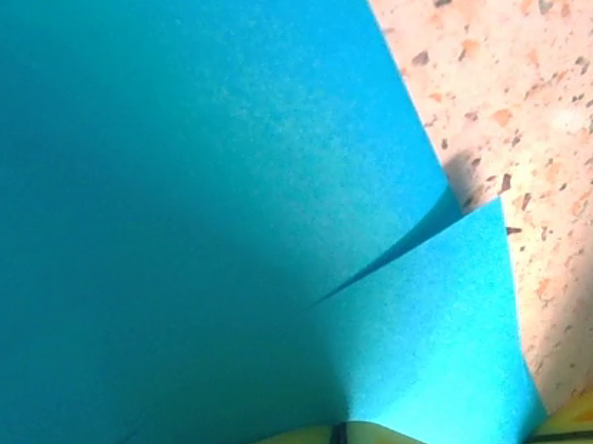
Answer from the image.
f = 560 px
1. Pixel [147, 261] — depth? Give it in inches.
2.4 inches
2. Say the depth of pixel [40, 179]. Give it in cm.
5.3 centimetres
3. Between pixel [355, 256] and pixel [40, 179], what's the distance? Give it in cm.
3.9 centimetres
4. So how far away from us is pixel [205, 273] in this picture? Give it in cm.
6.5 centimetres
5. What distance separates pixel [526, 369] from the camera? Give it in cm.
11.2 centimetres
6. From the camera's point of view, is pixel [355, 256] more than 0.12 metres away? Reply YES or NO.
NO
